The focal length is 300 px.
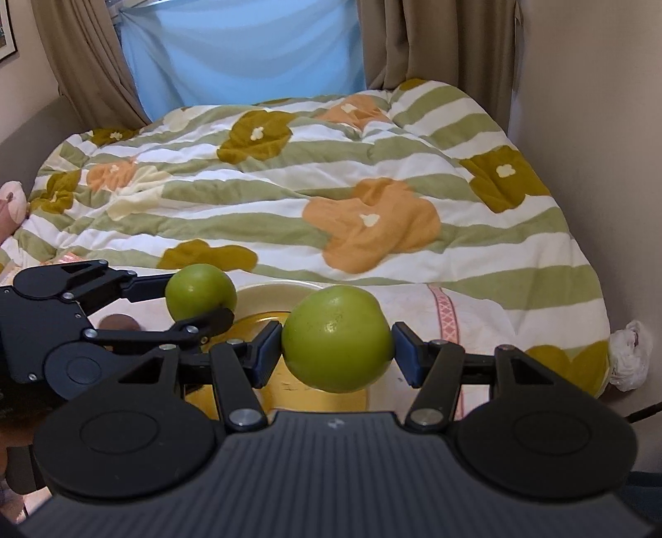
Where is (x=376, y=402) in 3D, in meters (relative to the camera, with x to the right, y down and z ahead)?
(0.031, 0.111, 0.211)

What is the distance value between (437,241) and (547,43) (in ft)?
2.80

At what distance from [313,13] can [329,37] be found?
13.4cm

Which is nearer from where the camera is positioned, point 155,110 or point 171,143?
point 171,143

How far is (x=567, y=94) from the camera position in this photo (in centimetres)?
64.7

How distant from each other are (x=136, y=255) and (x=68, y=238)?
15.84 inches

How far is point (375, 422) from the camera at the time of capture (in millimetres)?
56

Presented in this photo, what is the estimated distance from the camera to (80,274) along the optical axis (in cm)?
15.7

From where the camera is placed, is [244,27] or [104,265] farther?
[244,27]

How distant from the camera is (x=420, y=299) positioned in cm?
30.0

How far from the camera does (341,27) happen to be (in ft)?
3.47

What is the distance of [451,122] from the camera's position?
0.81 m

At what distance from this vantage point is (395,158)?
70.9 centimetres

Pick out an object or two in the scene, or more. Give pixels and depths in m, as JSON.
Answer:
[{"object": "larger green apple", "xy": [337, 339], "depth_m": 0.119}, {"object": "flowered quilt", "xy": [332, 186], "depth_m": 0.701}]

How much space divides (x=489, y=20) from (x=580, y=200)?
75.1 centimetres

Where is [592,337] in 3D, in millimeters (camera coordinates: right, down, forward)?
(433, 139, 370)

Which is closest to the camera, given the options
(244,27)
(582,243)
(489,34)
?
(582,243)

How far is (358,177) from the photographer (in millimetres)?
702
